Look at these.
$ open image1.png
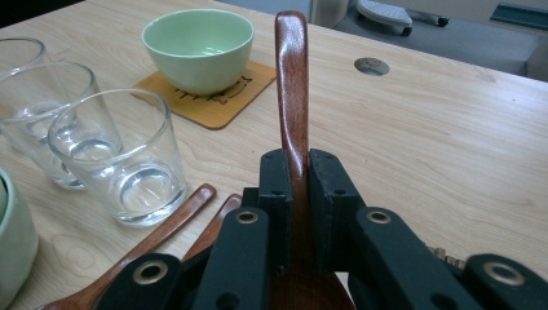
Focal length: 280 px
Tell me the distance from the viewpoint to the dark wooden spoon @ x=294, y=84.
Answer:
0.112 m
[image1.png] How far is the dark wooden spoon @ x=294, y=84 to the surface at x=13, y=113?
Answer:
0.241 m
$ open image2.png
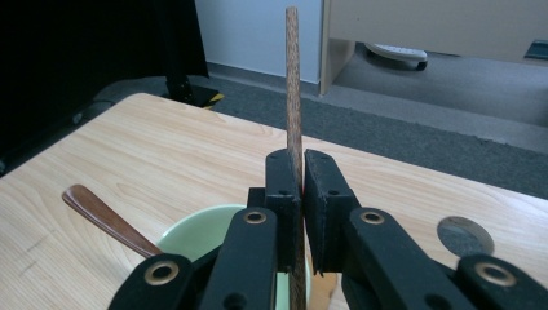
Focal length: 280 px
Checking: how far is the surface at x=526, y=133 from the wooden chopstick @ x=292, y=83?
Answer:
1.575 m
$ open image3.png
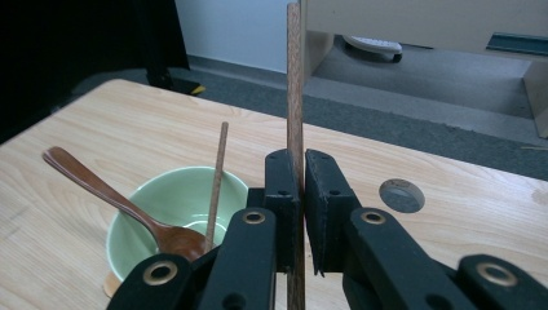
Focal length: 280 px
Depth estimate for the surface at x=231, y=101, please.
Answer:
1.542 m
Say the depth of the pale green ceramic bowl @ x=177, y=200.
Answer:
0.280 m
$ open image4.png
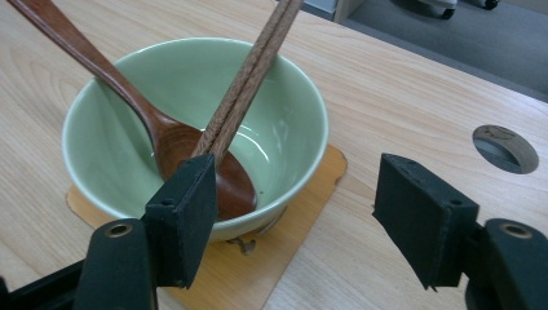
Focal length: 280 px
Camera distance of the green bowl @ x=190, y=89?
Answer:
0.182 m
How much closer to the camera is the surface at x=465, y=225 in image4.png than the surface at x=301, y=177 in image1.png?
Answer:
0.031 m
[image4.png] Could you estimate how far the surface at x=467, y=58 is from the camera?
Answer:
1.333 m
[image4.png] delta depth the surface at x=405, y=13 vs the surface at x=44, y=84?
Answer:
1.309 m
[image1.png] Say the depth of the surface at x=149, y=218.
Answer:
0.219 m
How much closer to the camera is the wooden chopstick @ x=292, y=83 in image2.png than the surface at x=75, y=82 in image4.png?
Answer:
0.104 m
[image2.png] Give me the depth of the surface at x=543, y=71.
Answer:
1.597 m
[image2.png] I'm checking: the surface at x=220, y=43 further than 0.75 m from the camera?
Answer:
yes
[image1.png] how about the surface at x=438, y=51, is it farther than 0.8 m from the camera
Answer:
yes
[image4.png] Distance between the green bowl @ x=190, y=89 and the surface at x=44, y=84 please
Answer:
0.149 m
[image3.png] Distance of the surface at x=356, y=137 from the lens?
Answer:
0.398 m
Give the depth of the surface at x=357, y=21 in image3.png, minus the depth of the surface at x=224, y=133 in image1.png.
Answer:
0.972 m
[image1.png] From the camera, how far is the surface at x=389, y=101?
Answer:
0.343 m
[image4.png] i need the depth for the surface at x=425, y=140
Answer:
0.225 m
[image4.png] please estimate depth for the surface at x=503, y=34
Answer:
1.481 m
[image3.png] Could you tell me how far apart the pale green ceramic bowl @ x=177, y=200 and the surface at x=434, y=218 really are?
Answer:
0.271 m
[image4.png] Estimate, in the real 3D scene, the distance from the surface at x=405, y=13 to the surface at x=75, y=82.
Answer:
1.742 m
